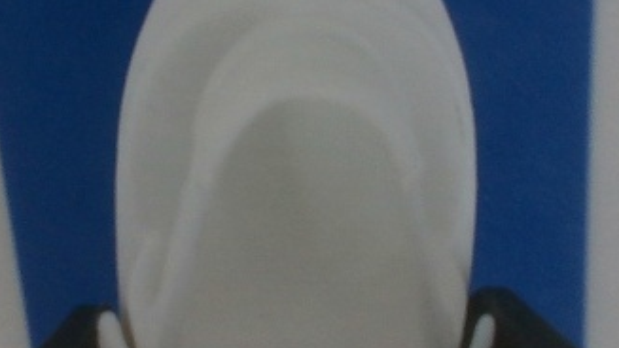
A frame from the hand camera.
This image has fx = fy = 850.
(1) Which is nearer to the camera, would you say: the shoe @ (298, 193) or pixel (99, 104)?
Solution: The shoe @ (298, 193).
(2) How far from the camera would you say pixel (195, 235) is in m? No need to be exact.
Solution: Approx. 0.14 m.
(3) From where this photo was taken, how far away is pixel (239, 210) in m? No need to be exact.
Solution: Approx. 0.14 m.
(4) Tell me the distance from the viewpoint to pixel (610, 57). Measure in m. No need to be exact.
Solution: Approx. 0.15 m.
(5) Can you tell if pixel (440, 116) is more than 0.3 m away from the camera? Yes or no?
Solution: No.
